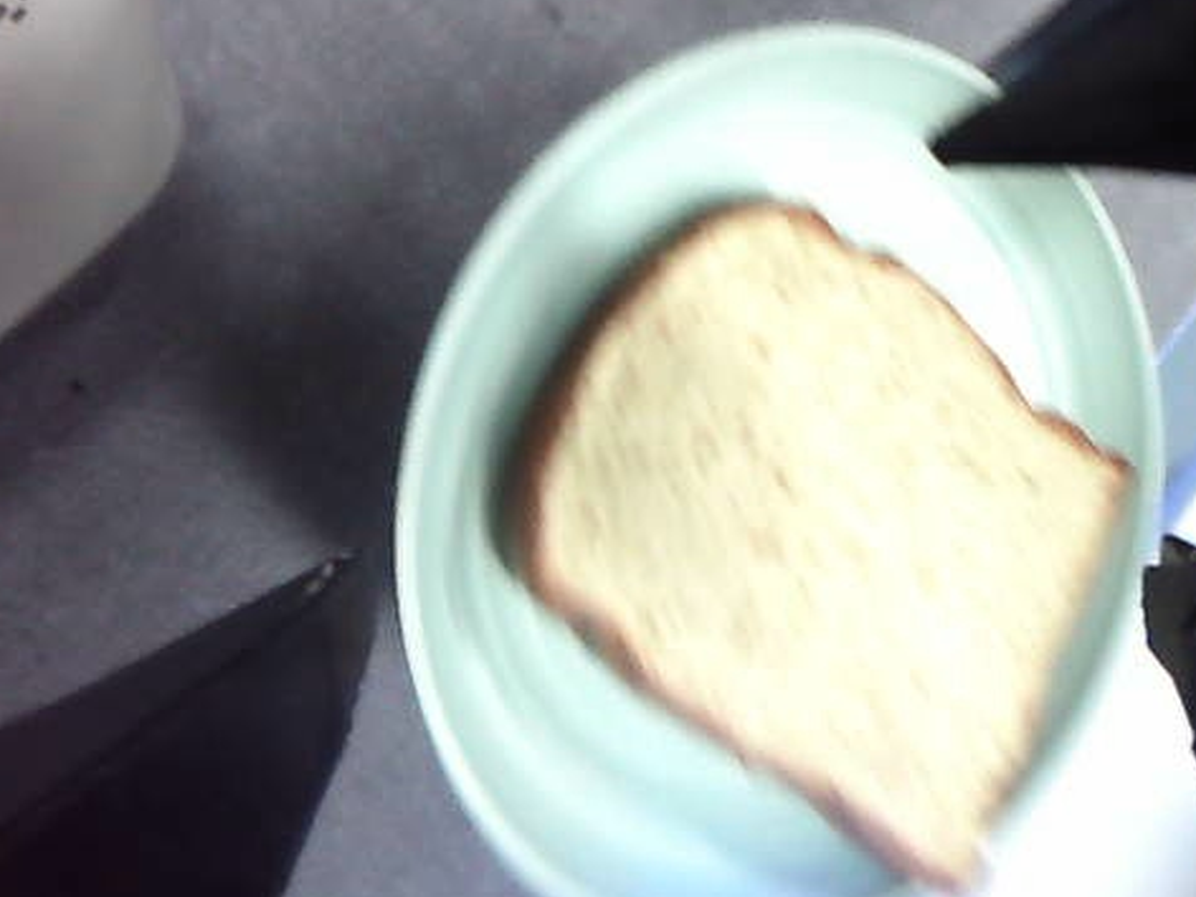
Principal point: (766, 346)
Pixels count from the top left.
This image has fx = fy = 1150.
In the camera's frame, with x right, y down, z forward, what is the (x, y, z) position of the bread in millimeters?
[7, 32, 223]

